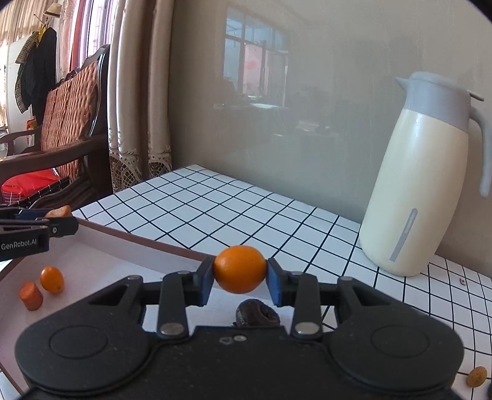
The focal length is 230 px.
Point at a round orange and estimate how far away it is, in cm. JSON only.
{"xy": [240, 268], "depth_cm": 13.2}
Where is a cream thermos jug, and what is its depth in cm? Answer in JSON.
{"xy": [419, 182], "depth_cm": 21.3}
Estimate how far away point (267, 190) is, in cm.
51.6
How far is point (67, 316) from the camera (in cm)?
5.0
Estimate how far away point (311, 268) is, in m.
0.287
